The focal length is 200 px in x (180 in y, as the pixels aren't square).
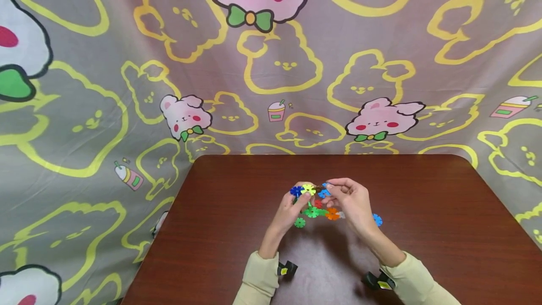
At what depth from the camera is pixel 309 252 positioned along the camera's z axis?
1.742 feet

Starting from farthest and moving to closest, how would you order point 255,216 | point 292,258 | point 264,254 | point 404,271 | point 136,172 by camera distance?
point 255,216 → point 292,258 → point 136,172 → point 264,254 → point 404,271

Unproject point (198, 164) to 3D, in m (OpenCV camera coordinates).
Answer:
(-0.302, 0.054, 0.823)

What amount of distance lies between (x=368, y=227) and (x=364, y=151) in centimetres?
44.3

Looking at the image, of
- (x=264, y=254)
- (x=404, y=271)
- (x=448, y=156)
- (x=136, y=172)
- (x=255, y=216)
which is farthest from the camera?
(x=448, y=156)

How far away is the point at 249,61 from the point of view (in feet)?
1.61

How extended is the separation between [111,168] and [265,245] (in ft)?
1.20

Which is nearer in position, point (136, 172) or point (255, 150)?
point (136, 172)

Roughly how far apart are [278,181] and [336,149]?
0.828 ft

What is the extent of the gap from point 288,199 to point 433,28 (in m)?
0.47

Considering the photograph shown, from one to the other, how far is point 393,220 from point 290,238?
0.29 m

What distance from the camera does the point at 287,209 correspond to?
1.356 feet

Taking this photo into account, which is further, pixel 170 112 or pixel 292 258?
pixel 170 112

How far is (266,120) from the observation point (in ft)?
2.12

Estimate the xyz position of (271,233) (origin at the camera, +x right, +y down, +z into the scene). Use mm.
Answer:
(0, 189, 418)

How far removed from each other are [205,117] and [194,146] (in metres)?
0.18

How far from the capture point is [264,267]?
396mm

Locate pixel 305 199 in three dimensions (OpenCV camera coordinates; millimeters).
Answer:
(70, 105, 405)

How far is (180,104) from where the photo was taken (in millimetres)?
645

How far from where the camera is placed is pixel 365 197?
0.39 metres

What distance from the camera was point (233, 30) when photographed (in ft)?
1.43

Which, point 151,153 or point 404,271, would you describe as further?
point 151,153

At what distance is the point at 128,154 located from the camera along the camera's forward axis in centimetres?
46.3
